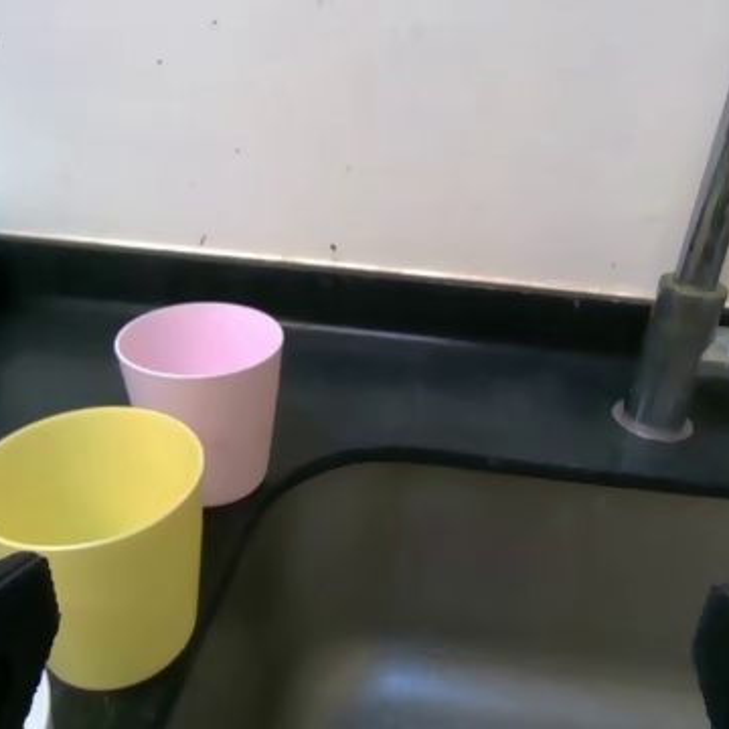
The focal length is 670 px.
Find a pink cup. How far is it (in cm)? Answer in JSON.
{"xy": [197, 351], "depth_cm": 34.4}
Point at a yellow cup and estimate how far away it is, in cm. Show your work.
Position in the image: (84, 495)
Edges: (49, 418), (177, 652)
Size in the image = √((177 - 49)² + (652 - 418)²) = 267 px
True size ≈ 10.2 cm
Distance = focal length × true size / size in the image = 670 × 10.2 / 267 = 25.6 cm
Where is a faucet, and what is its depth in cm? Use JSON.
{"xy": [691, 351], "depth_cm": 38.2}
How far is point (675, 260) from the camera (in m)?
0.49
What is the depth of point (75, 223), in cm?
53.0
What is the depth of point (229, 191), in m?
0.50
